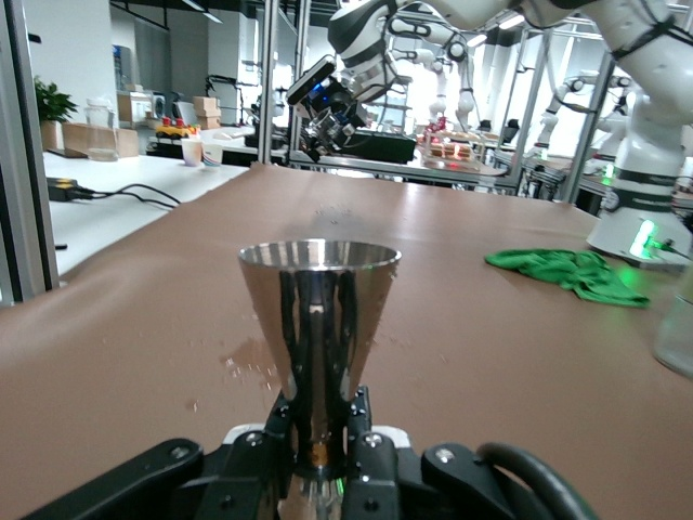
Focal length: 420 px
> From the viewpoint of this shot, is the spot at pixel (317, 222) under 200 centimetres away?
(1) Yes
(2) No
1
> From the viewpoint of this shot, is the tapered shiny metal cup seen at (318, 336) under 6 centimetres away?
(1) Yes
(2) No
2
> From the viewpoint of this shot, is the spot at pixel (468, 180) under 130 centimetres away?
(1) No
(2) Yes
1
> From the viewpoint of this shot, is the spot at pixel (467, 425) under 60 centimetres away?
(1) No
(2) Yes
2
